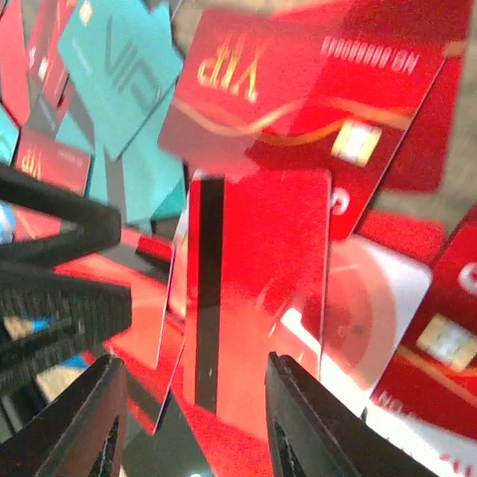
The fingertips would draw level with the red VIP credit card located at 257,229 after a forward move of 4cm.
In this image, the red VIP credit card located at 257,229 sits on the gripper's right.
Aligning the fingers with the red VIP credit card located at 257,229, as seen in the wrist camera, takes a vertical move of 2cm up.
